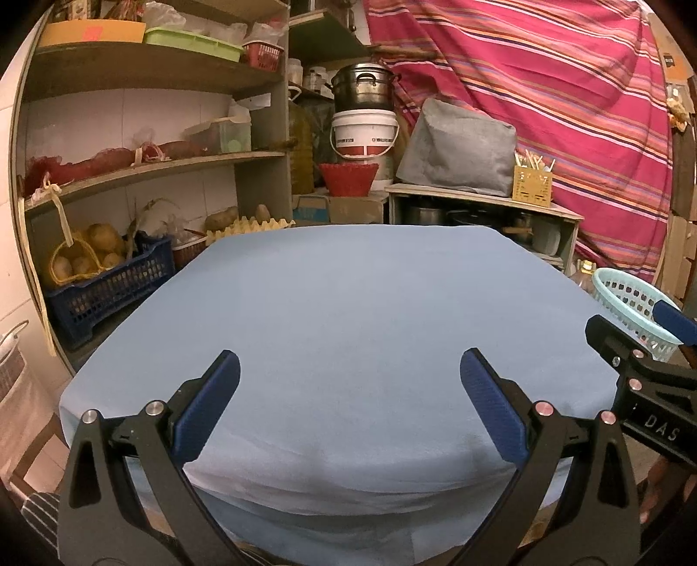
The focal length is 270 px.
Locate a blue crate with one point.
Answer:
[109, 283]

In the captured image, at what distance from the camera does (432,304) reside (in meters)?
0.324

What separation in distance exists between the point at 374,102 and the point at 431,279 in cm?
95.7

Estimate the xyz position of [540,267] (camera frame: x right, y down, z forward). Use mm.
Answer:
(361, -19, 414)

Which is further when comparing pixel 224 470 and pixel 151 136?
pixel 151 136

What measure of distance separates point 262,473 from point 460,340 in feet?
0.721

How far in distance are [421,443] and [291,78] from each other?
49.72 inches

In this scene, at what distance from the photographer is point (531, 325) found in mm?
264

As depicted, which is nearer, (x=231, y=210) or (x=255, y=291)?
(x=255, y=291)

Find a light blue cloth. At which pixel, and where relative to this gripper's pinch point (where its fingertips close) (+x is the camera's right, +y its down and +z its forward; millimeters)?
[349,314], offset (1, 8, 181)

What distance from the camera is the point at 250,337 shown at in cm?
27.3

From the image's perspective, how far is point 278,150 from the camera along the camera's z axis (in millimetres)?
862

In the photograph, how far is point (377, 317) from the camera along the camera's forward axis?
30.3 centimetres

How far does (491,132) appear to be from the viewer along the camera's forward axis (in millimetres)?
794

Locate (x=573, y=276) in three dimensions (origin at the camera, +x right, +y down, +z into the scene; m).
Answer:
(1.079, -0.004, 0.954)

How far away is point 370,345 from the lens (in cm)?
25.8

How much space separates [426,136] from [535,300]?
882 mm

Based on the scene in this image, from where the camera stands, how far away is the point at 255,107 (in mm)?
825
